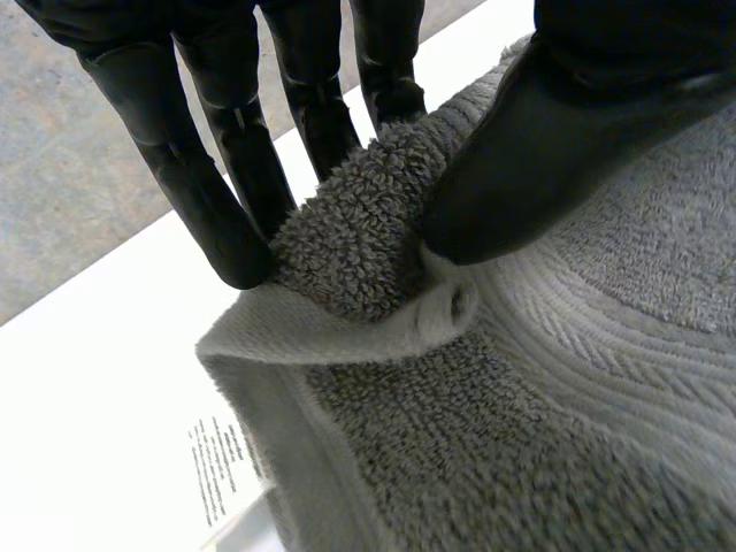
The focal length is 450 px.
**Is it the surface at (x=136, y=281) or the surface at (x=97, y=224) that's closer to the camera?**
the surface at (x=136, y=281)

**depth from camera for the surface at (x=92, y=258)
Give it in cm. A rough figure will do. Spell it out.**
fifty-one centimetres

**Distance between the surface at (x=45, y=167) and the surface at (x=97, y=224) please
Give it in cm. A rough figure will do. Spell it out.**
seven centimetres

**How far is the surface at (x=47, y=168) from the surface at (x=17, y=212) in cm? A rough figure will do. Spell it out.**
five centimetres

**Given 80 centimetres, is the surface at (x=45, y=167) nearer the camera than that? (yes/no)**
yes

**Give me the range from the camera to the surface at (x=17, y=212). Give it in cm. A rough figure will do. Spell it out.**
forty-six centimetres

**So how far away from us is the surface at (x=119, y=167) in this picture in cm? A rough figure will do. Spell it out.**
forty-nine centimetres

